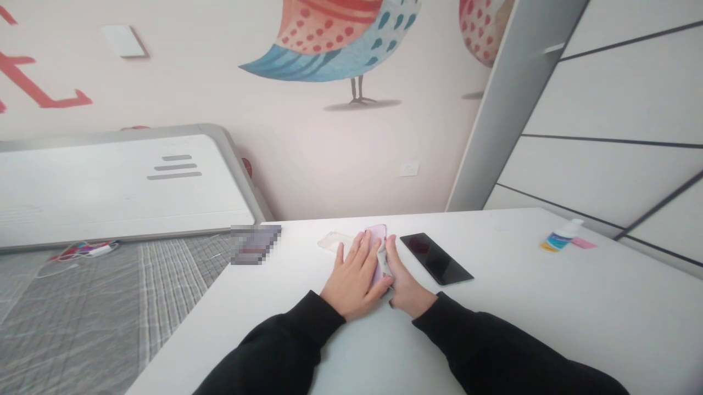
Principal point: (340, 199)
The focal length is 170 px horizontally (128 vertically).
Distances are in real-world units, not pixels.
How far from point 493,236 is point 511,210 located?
213 mm

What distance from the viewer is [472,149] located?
76.2cm

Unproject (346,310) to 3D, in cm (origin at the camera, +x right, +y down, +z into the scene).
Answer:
(0.8, 20.9, 24.8)

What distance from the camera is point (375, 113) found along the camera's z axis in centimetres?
72.1

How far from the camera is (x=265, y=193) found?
0.93 meters

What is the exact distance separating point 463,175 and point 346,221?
2.249 feet

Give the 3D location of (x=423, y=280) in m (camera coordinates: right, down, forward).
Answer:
(0.164, 0.211, 0.346)

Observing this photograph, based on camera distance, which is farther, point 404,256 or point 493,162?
point 493,162

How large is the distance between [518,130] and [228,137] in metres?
1.01

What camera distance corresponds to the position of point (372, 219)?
0.57m

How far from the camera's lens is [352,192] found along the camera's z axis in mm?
940

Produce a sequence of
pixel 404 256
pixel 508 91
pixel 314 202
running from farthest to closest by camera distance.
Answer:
pixel 314 202 → pixel 508 91 → pixel 404 256

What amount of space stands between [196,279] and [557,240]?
992 mm

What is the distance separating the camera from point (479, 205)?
82.0 cm

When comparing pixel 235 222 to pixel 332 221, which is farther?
pixel 235 222

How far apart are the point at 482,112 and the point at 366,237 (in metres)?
0.82

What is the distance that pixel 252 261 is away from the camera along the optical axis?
1.474ft

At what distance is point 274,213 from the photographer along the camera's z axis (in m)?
1.03

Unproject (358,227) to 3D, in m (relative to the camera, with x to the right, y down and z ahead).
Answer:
(0.054, 0.107, 0.520)

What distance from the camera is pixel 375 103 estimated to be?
2.272 ft

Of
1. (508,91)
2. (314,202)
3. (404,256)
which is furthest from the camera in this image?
(314,202)

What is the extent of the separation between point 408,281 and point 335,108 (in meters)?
0.79

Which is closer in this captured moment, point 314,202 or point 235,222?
point 235,222
